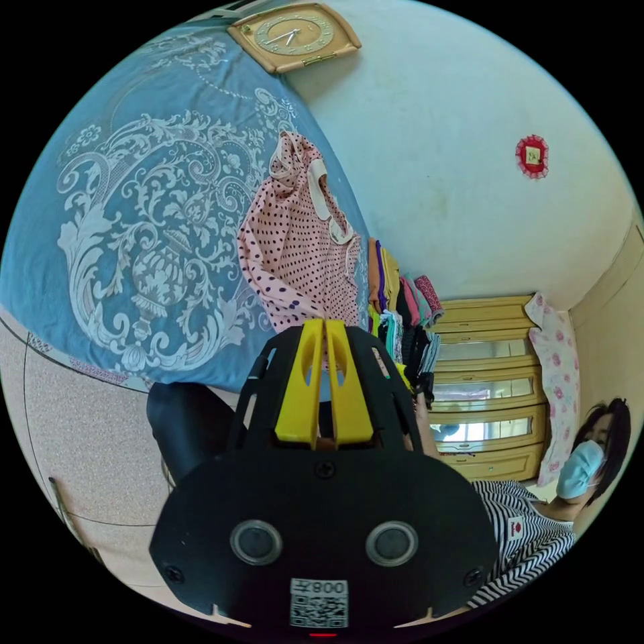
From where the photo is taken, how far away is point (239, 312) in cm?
37.5

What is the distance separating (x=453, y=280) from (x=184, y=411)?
2.71 m

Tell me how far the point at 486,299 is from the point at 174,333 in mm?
3242

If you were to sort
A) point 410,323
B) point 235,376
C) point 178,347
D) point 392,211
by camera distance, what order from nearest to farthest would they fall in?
point 178,347
point 235,376
point 392,211
point 410,323

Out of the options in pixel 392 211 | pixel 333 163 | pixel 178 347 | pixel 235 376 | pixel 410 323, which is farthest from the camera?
pixel 410 323

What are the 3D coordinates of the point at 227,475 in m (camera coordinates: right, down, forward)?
(-0.030, 0.046, 0.042)

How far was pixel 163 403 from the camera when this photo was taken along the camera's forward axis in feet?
0.84

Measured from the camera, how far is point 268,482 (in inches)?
1.69

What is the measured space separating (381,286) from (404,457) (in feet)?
4.58

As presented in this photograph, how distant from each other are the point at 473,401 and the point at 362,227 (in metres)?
2.45

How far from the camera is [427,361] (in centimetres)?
160.7

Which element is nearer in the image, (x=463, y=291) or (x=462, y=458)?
(x=462, y=458)

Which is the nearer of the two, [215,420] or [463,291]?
[215,420]

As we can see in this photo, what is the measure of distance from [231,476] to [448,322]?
2.87m

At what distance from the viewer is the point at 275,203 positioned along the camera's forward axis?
441 millimetres

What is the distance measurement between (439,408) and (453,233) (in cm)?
205.5

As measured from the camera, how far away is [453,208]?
1161 mm

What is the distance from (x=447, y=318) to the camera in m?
2.34

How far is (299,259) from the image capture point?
1.944 ft

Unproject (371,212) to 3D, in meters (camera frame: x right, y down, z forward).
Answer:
(0.385, -0.961, 1.377)

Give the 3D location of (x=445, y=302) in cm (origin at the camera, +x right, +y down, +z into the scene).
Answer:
(177.5, -36.4, 244.4)

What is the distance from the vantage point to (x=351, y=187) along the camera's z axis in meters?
1.16

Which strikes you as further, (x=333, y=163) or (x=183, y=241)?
(x=333, y=163)
